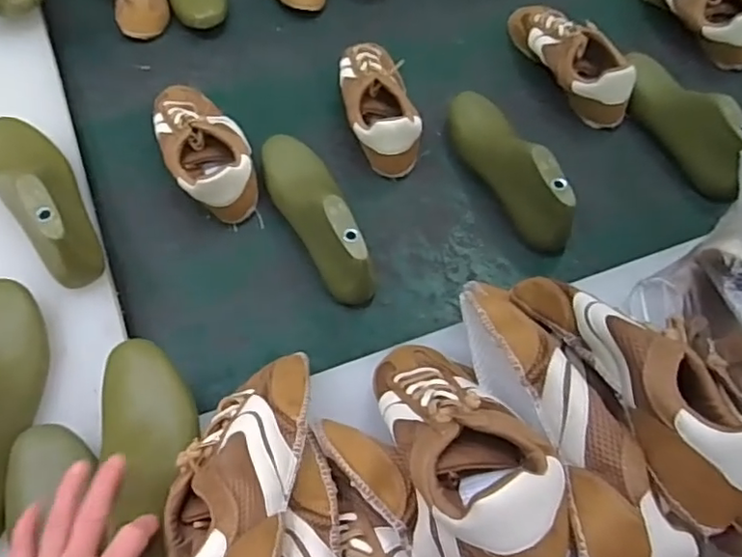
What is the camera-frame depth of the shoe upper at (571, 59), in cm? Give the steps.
Edge pixels: (520, 7), (622, 122)
Actual size across the line of sight ≈ 20.5 cm
Size in pixels = √((622 - 520)² + (122 - 7)²) = 154 px
Focal length ≈ 600 px
Depth = focal length · actual size / size in pixels = 600 · 20.5 / 154 = 79.9 cm
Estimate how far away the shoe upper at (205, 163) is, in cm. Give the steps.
Edge pixels: (153, 103), (257, 206)
Actual size across the line of sight ≈ 17.7 cm
Size in pixels = √((257 - 153)² + (206 - 103)²) = 146 px
Depth = focal length · actual size / size in pixels = 600 · 17.7 / 146 = 72.7 cm
